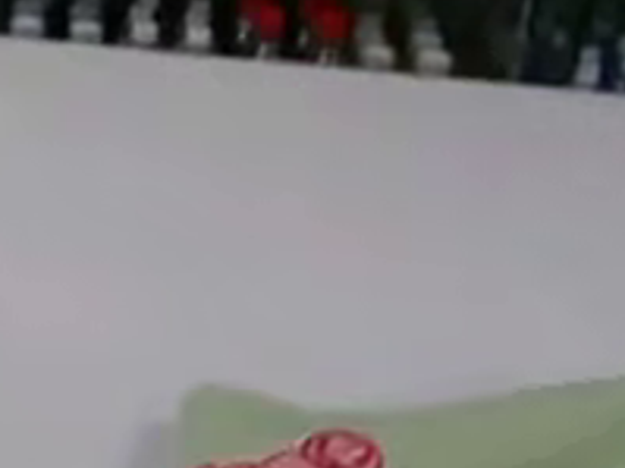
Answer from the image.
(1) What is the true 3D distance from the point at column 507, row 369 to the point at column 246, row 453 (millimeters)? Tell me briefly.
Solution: It comes to 107 millimetres.
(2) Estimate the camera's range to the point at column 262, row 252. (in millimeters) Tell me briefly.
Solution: Close to 404 millimetres.
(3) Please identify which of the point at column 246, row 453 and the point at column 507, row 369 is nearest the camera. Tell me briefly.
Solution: The point at column 246, row 453, by the look of it.
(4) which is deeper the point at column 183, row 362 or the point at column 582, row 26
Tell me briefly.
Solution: The point at column 582, row 26 is more distant.
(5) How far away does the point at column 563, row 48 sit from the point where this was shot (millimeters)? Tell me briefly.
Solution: Estimated at 1242 millimetres.
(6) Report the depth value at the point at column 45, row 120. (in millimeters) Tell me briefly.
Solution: Around 475 millimetres.
